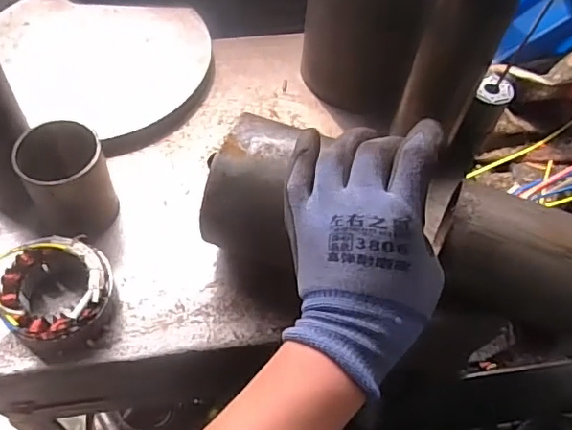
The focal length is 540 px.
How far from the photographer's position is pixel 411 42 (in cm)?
48.2

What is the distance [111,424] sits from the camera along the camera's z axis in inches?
29.80

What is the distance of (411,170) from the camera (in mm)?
336

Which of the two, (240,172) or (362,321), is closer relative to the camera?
(362,321)

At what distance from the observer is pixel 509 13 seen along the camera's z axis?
42.5 cm

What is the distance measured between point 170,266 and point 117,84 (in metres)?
0.220

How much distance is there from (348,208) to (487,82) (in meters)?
0.265

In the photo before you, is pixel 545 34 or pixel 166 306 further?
pixel 545 34

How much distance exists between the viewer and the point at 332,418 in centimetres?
32.2

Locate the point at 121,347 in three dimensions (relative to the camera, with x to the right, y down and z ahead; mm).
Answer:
(-132, 107, 427)

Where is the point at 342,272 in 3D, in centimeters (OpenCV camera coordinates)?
(3.5, 3.6, 34.2)

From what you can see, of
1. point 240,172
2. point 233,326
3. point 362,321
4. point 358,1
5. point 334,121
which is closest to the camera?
point 362,321

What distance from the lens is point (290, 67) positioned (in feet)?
2.043

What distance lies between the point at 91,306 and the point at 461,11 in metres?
0.359

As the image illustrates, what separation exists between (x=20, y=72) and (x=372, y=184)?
0.428m

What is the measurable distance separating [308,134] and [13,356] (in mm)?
291

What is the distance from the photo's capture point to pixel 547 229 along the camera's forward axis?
411 mm

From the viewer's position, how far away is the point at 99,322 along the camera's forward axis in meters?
0.418

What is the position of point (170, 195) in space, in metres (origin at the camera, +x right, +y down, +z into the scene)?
(-0.111, -0.019, 0.514)

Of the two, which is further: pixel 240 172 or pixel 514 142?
pixel 514 142

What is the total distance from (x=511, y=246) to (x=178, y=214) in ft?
0.928

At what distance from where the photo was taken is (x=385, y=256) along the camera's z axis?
1.090 ft

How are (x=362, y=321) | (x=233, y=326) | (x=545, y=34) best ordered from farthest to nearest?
(x=545, y=34) → (x=233, y=326) → (x=362, y=321)
